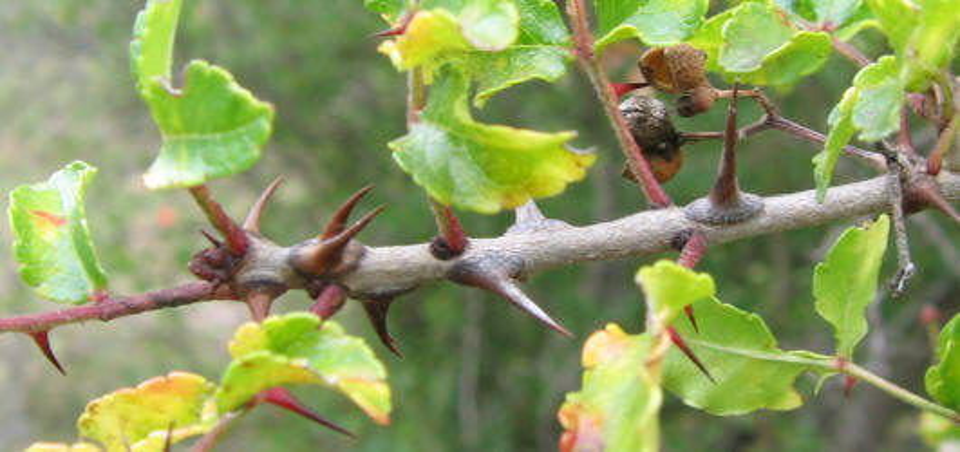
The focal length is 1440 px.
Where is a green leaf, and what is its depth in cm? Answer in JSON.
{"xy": [483, 154], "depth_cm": 8.9}
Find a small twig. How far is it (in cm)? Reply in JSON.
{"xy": [792, 131], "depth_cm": 10.4}
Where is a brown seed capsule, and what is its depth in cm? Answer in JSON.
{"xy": [653, 136], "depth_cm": 10.7}
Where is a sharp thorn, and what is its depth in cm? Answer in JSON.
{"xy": [299, 409], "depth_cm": 8.7}
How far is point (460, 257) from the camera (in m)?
0.10
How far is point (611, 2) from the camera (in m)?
0.10
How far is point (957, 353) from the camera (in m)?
0.10
